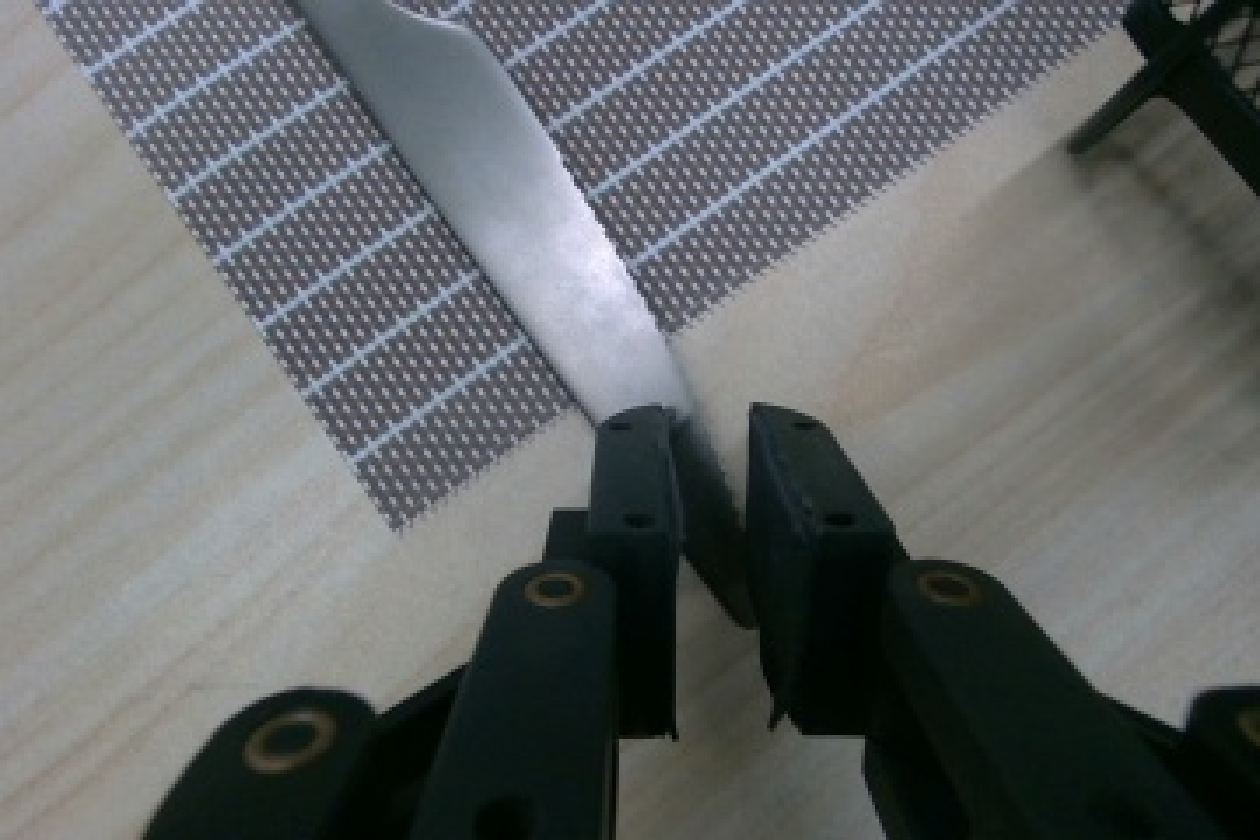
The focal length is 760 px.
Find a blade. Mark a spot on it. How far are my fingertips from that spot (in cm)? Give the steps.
Where the fingertips would meet: at (714, 465), depth ~ 11.2 cm
Blade: at (516, 211), depth ~ 10.5 cm
Forward = object depth - fingertip depth = 10.5 - 11.2 = -0.7 cm
Right of the fingertips ~ -2.8 cm
Down from the fingertips ~ -3.6 cm
Distance = sqrt(forward**2 + right**2 + down**2) = sqrt((-0.7)**2 + (-2.8)**2 + (-3.6)**2) = 4.6 cm
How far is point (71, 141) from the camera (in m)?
0.118
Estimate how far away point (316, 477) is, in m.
0.113
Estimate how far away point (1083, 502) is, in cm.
11.3
